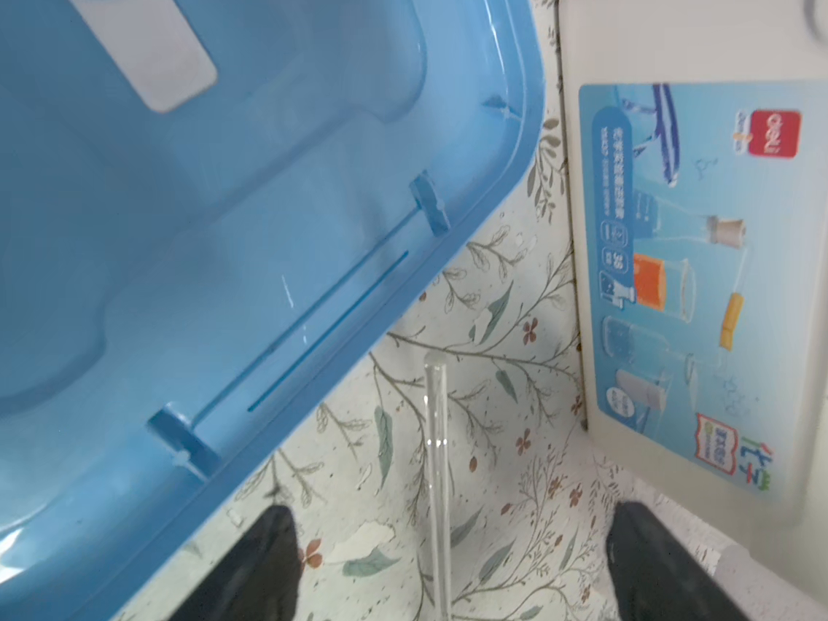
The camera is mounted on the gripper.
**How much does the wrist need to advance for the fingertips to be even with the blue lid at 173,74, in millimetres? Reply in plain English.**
The fingertips would draw even with the blue lid at 173,74 after a forward move of 64 millimetres.

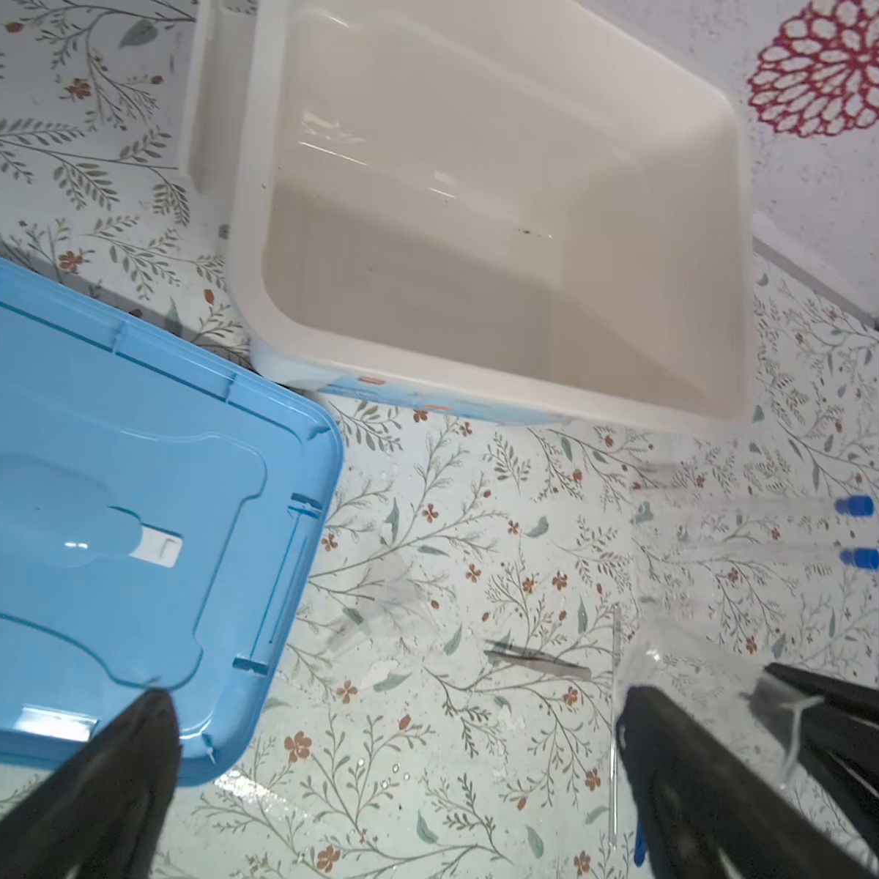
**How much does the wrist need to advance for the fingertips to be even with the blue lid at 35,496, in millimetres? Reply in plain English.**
The fingertips would draw even with the blue lid at 35,496 after a forward move of 191 millimetres.

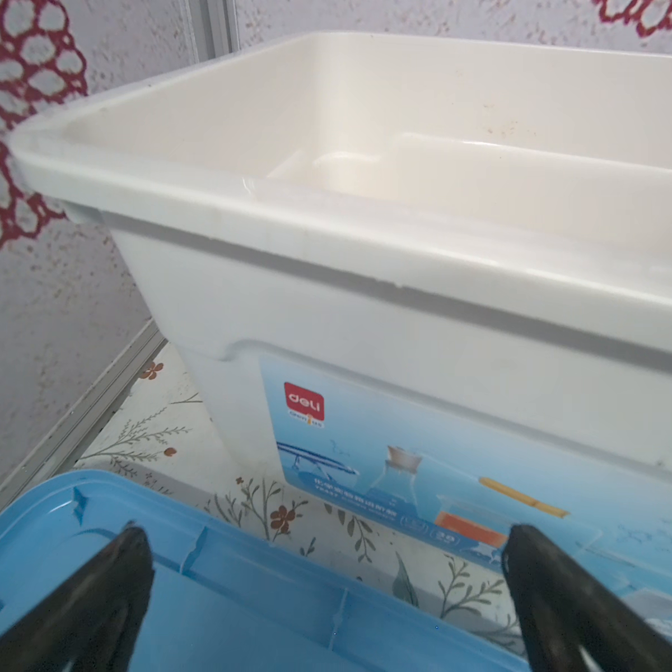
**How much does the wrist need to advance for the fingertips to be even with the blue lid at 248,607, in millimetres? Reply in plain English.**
The fingertips would draw even with the blue lid at 248,607 after a forward move of 38 millimetres.

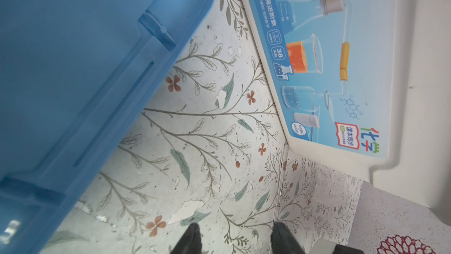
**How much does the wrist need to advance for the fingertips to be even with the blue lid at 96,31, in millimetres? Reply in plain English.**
The fingertips would draw even with the blue lid at 96,31 after a forward move of 49 millimetres.

